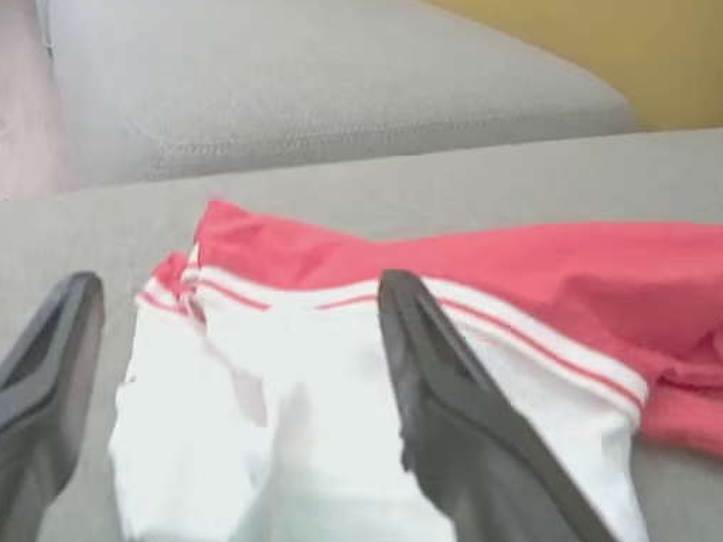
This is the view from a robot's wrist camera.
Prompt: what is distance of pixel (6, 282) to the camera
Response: Approximately 29.2 cm

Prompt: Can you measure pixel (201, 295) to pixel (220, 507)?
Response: Approximately 8.0 cm

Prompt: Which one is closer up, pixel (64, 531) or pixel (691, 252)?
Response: Pixel (64, 531)

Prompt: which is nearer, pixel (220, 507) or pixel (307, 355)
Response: Pixel (220, 507)

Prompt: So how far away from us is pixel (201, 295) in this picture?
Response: Approximately 24.8 cm

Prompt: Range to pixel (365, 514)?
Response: Approximately 18.8 cm

